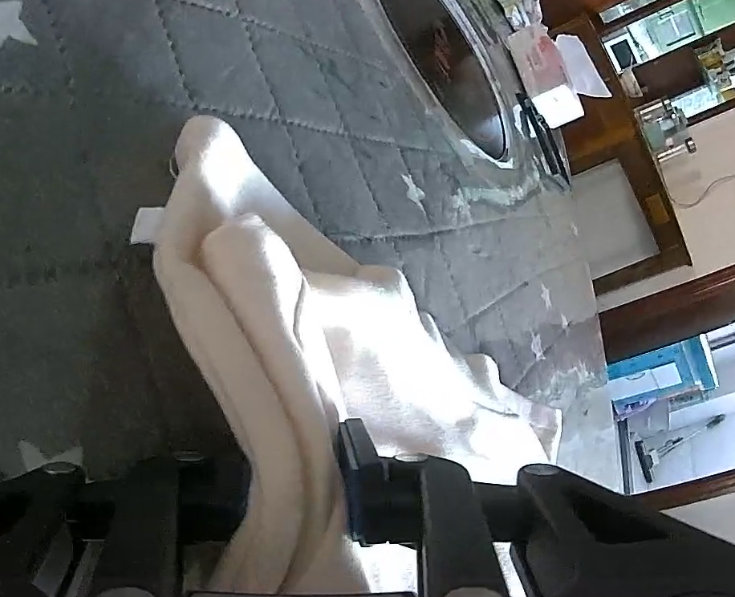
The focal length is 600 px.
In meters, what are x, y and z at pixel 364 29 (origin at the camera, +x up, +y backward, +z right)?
(0.175, -0.362, 0.001)

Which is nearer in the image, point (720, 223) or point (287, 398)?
point (287, 398)

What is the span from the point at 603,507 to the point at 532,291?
15.55 inches

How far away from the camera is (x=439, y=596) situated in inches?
2.48

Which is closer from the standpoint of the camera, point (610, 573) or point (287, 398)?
point (610, 573)

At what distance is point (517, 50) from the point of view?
2.474 ft

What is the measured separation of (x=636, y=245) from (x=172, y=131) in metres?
2.556

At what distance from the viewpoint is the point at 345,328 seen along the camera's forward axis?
0.182 metres

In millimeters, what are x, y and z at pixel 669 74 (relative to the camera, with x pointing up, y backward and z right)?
(1235, -2888, 1736)

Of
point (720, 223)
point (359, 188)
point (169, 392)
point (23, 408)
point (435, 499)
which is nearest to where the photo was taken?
point (435, 499)

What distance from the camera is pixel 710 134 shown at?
7.869 ft

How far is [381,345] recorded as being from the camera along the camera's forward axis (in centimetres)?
19.5

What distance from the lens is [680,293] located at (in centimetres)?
218.1

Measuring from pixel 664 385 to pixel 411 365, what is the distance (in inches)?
134.49

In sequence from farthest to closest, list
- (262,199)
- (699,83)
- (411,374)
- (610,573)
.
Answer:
(699,83) → (411,374) → (262,199) → (610,573)

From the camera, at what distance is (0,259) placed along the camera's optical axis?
0.124m

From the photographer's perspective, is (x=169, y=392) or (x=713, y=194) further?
(x=713, y=194)

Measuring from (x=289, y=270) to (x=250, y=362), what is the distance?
0.026 m

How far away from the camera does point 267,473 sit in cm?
12.2

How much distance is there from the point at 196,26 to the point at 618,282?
241.9 centimetres

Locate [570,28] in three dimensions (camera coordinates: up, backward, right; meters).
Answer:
(1.093, -2.177, 0.858)

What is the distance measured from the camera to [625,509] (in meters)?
0.082

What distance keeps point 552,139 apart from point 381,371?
655mm
